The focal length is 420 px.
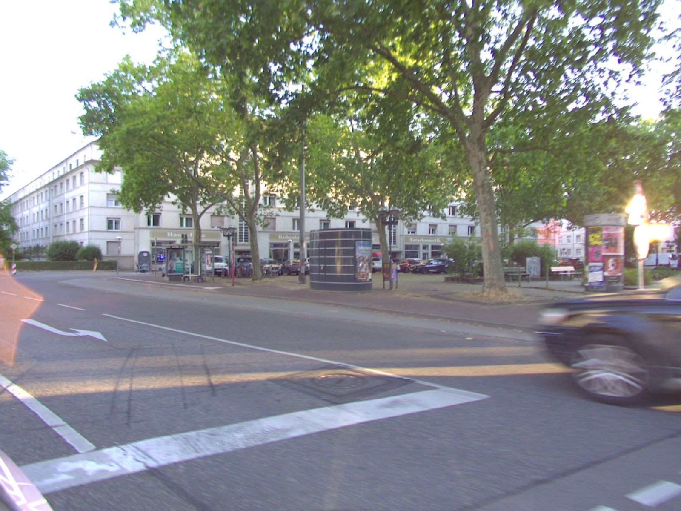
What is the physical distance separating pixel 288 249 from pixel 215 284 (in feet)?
93.2

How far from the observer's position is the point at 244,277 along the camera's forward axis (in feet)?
107

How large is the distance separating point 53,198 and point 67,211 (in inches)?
304

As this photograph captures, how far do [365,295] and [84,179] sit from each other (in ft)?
172

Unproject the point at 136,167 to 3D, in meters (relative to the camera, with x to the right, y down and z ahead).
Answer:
(-12.42, -5.17, 25.87)

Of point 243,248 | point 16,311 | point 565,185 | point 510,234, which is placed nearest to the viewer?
point 16,311

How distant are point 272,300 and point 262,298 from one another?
32.8 inches

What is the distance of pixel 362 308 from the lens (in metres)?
14.4

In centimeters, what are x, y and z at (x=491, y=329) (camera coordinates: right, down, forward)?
(363, 173, 1021)

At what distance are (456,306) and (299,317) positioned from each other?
5040mm

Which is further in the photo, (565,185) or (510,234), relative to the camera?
(510,234)

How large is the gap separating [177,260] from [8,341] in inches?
847

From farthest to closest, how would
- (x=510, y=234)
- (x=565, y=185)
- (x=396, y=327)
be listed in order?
(x=510, y=234)
(x=565, y=185)
(x=396, y=327)

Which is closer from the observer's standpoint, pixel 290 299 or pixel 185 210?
pixel 290 299

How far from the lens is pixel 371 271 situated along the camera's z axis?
18807mm

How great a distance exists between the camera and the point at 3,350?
7476 mm

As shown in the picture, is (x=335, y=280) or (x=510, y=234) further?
(x=510, y=234)

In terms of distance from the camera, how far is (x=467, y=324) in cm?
1094

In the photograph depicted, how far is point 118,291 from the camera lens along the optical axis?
24.4 m

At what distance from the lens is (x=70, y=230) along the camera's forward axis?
5993 centimetres

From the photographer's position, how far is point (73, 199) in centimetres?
5917

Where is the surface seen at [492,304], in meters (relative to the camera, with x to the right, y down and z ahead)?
(5.05, 1.58, 14.07)

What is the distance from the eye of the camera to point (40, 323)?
10.8 metres
